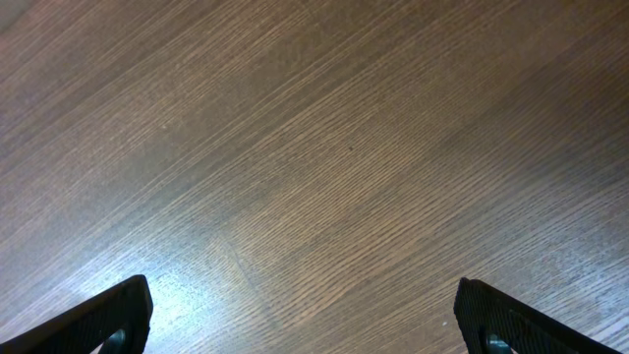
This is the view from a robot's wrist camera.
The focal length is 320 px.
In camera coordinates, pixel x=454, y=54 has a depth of 9.7 in.
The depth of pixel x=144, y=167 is 11.1 in.
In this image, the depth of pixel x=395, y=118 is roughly 9.9 in.
